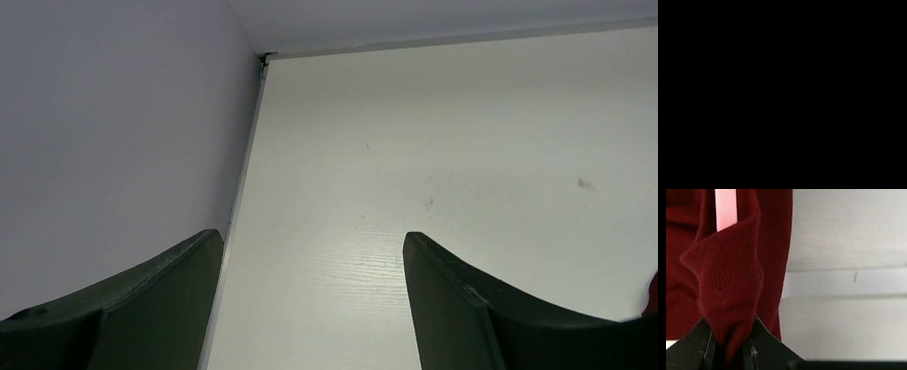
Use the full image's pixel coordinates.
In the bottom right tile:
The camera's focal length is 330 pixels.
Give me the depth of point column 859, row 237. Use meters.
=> I'd estimate 0.389 m.
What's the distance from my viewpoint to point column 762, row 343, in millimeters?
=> I'd say 98 mm.
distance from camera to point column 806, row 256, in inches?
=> Its depth is about 15.2 in.
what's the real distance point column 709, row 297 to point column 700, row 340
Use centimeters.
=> I'd say 1.4 cm.
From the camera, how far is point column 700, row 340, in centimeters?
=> That's 9.8 cm.
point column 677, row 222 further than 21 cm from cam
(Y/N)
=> Y.
